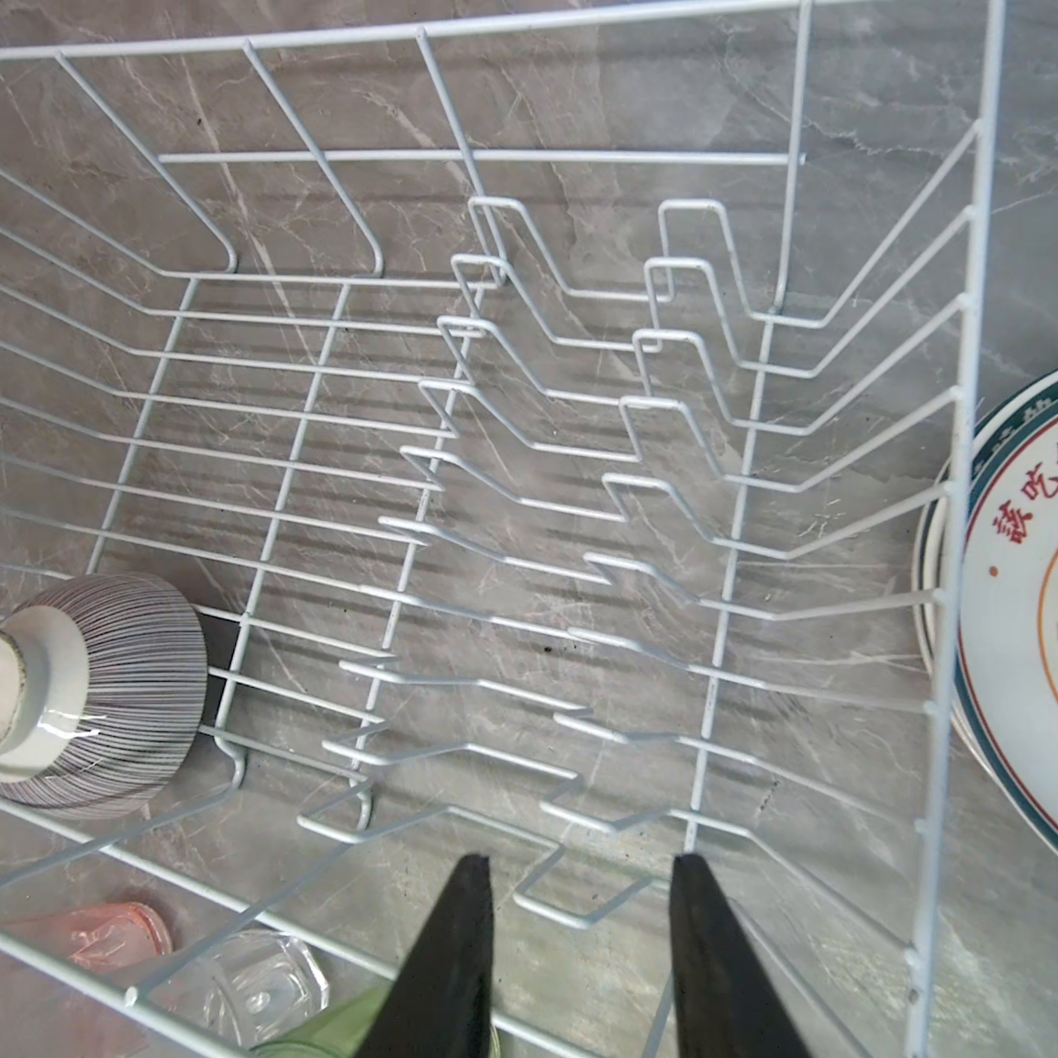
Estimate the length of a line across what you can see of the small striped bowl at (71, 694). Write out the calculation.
Real span ≈ 10.0 cm
Edges: (21, 605), (147, 800)
Span in pixels = √((147 - 21)² + (800 - 605)²) = 232 px
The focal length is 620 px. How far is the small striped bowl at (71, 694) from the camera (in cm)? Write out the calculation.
Depth = focal length · real span / span in pixels = 620 · 10.0 / 232 = 26.7 cm
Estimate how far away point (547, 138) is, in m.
0.359
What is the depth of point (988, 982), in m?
0.222
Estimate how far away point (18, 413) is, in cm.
41.3
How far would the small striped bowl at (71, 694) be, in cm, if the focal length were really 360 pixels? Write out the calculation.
Depth = focal length · real span / span in pixels = 360 · 10.0 / 232 = 15.5 cm
